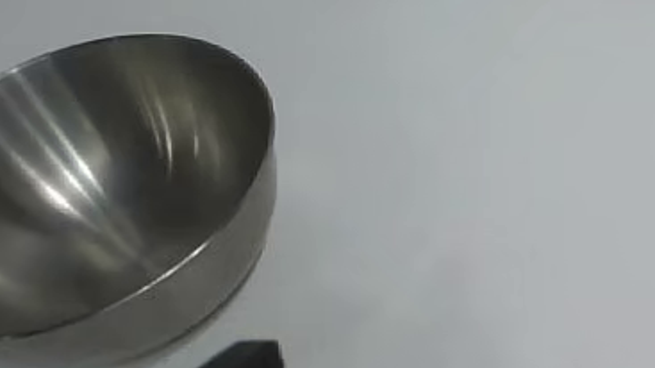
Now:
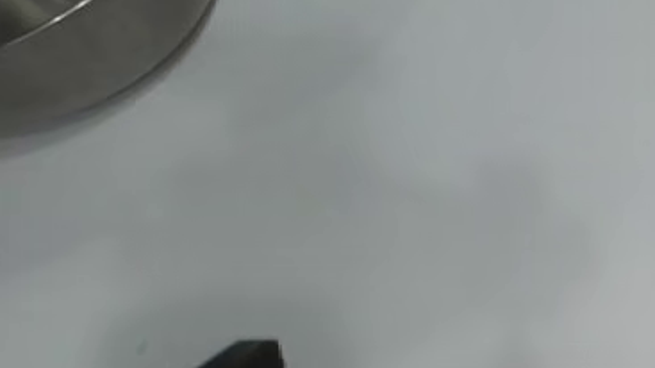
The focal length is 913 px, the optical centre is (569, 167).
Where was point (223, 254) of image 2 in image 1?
out of view
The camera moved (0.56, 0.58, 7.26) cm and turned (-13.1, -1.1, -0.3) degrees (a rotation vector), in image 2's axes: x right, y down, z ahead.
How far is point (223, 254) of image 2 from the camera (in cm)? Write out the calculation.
Same point in image 1: out of view, so can't triangulate
Depth by eye ≈ 34.8 cm
